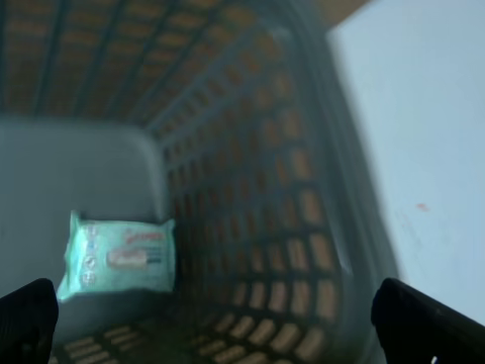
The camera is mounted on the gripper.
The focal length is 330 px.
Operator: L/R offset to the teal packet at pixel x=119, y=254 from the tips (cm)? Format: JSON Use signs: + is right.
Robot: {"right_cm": -9.3}
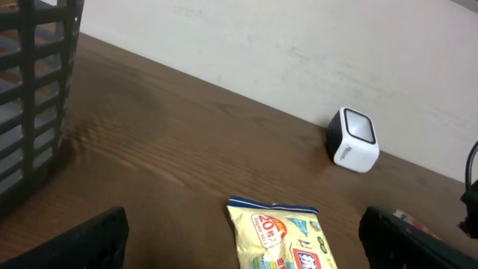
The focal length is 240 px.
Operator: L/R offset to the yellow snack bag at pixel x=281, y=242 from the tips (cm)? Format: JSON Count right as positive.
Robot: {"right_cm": 4.3}
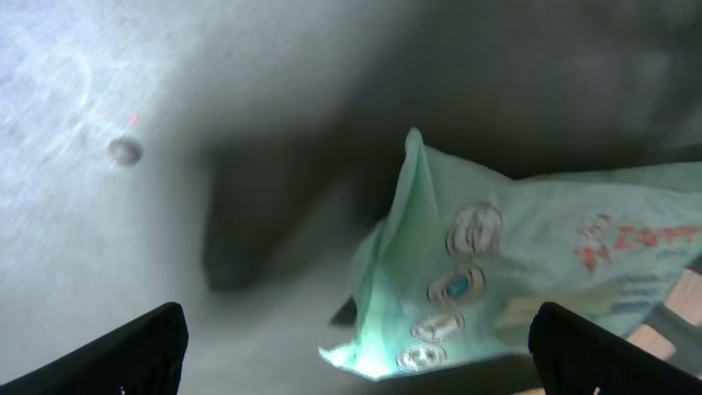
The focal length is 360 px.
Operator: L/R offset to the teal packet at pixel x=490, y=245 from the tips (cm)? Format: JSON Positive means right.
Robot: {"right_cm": 3.3}
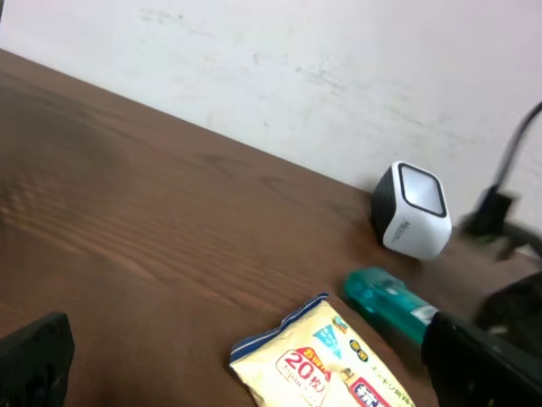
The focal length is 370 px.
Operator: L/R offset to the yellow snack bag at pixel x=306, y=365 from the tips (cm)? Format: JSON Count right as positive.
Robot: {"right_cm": 4.5}
